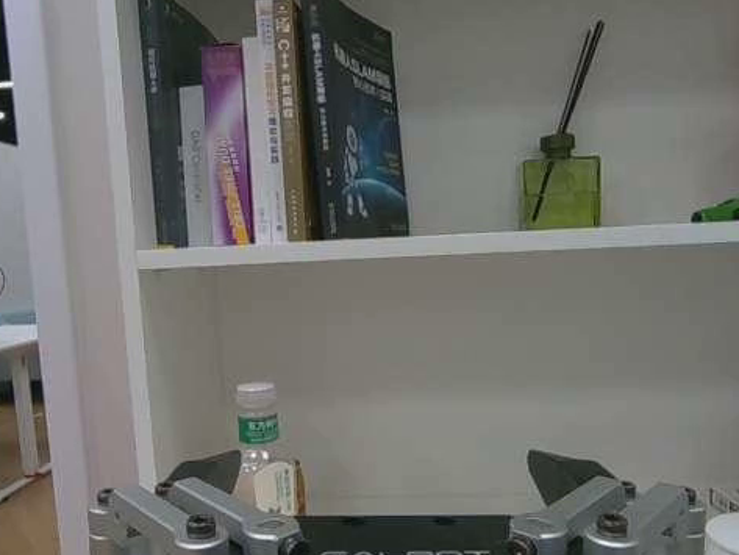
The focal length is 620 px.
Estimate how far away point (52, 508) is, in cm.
262.1
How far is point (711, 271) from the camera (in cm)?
77.5
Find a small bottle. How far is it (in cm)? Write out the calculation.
Location: (561, 183)
Edges: (522, 181), (599, 181)
Size in pixels = 599 − 522 = 77 px
Real size ≈ 9.1 cm
Depth = focal length × real size ÷ size in pixels = 620 × 9.1 ÷ 77 = 73.3 cm
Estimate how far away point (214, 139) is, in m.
0.63
